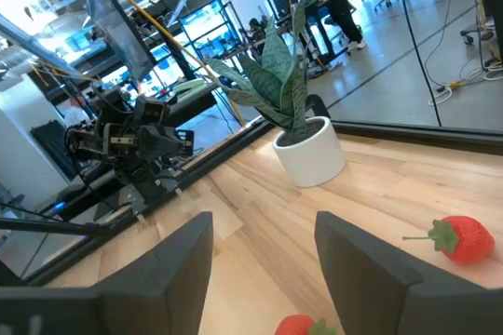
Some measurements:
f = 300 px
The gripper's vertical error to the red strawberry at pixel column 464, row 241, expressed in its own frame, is 8.3 cm down.
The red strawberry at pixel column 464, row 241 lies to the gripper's right.
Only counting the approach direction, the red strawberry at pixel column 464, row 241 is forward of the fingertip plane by 11.0 cm.
